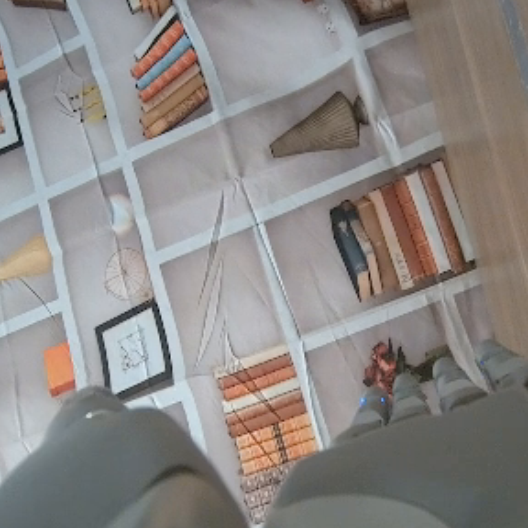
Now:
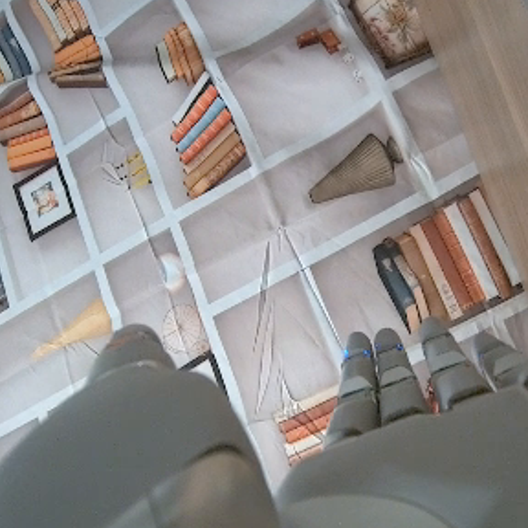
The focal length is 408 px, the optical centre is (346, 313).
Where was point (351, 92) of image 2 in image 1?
[322, 45]
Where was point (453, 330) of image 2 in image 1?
[402, 301]
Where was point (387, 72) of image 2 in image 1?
[361, 28]
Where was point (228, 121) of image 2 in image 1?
[193, 62]
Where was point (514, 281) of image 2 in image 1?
[467, 257]
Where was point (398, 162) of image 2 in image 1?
[364, 123]
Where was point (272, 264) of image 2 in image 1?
[225, 216]
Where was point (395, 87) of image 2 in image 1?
[367, 45]
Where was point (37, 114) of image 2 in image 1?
out of view
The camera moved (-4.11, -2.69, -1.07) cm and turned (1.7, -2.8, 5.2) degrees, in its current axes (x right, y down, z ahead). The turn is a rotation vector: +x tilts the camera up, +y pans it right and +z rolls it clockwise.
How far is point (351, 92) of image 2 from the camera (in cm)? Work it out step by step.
In image 1: (322, 45)
Lens distortion: small, but non-square pixels can throw off triangulation
Estimated depth ≈ 57.4 cm
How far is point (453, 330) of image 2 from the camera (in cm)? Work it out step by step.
In image 1: (402, 301)
Lens distortion: small
Without the rotation = (402, 301) rotated by (-1.7, 2.8, -5.2) degrees = (422, 307)
Parallax in x = 422 − 453 = -31 px
Pixels from centre = 422 − 346 = 76 px
Depth = (focal length × move right − pixels from centre × move ahead) ÷ parallax = (408 × (-4.11) − 76 × (-1.07)) ÷ (-31) = (-1676.88 − (-81.32)) ÷ (-31) = -1595.56 ÷ (-31) = 51.5 cm
